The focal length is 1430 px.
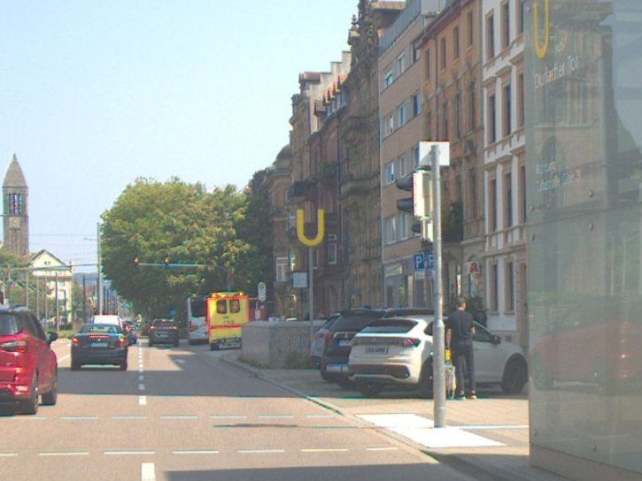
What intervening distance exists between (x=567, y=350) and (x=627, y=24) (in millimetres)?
2746

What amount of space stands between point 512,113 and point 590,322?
46888 mm

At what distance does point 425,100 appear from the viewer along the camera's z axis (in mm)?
73806

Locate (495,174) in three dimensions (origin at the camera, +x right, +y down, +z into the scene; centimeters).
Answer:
(738, -269, 6034)

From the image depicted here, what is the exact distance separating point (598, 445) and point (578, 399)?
517 mm

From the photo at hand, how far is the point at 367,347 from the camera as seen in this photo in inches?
1038

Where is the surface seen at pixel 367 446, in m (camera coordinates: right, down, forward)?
(0.52, 2.22, 16.15)

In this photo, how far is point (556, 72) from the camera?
1214cm

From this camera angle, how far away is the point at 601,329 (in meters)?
11.0

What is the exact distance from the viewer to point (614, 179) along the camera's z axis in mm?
10927

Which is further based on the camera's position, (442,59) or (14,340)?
(442,59)

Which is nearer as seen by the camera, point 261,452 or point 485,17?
point 261,452

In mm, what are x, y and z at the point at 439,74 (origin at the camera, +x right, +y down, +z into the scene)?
(5953, -7940, 71798)

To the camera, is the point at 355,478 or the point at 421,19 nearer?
the point at 355,478

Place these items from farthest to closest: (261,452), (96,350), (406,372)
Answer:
(96,350) > (406,372) > (261,452)

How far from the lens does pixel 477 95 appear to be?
6298 centimetres

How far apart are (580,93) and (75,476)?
5.80 meters

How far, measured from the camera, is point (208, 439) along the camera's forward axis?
1745 cm

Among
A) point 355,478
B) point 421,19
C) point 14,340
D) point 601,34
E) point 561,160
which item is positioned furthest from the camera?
point 421,19

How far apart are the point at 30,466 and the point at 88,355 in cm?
2971

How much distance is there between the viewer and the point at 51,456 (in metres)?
15.3

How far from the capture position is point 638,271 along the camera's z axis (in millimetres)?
10328

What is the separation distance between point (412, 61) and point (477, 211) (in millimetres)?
18239
